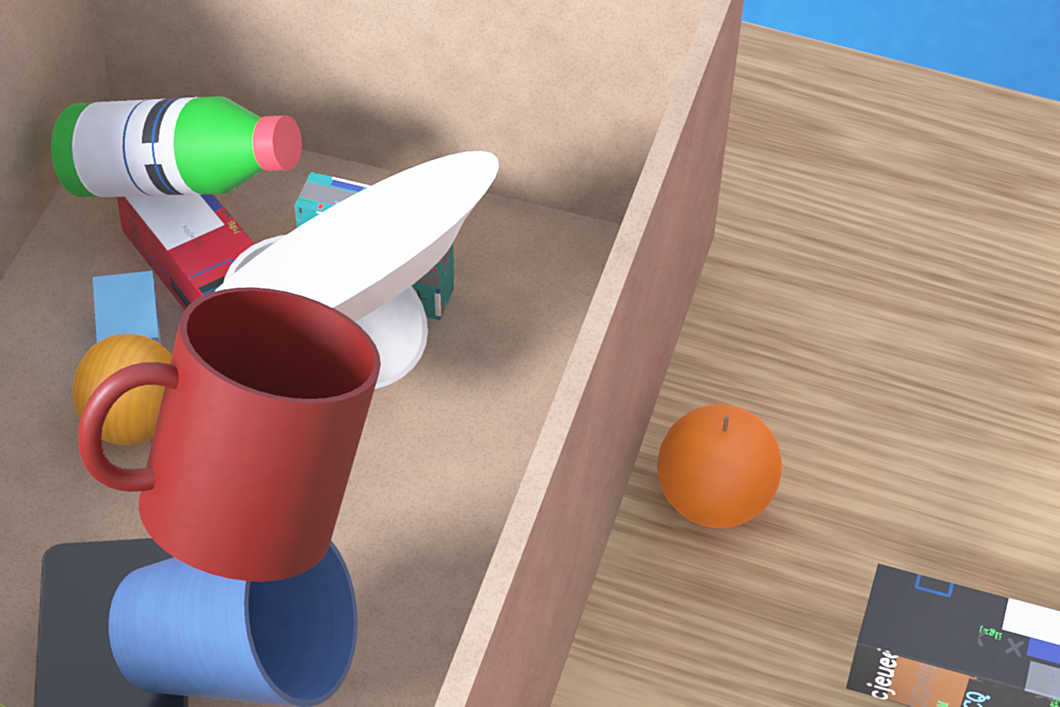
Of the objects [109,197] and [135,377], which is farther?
[109,197]

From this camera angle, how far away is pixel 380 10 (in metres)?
1.304

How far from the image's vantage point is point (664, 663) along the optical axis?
1.171 meters

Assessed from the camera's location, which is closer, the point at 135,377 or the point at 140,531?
the point at 135,377

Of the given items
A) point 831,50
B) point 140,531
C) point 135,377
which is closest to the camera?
point 135,377

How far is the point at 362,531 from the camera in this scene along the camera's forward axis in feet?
3.994

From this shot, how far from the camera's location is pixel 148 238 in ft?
4.322

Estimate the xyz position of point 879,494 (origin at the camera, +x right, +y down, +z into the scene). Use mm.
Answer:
(192, 78, 1247)

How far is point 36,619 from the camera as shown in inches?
46.24

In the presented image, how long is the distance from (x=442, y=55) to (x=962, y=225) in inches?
13.23

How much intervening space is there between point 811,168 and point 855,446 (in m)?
0.222

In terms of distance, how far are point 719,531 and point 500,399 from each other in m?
0.148

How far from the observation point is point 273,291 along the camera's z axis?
1010 mm

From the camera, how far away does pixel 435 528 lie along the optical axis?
4.003 ft

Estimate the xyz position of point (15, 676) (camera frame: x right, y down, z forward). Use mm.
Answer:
(-261, 164, 1152)

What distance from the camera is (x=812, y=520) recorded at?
4.050 ft

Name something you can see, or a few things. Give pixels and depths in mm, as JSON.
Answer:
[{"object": "plate", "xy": [375, 237], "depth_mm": 1213}, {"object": "mug", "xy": [243, 444], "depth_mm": 952}]

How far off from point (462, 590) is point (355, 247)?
7.55 inches
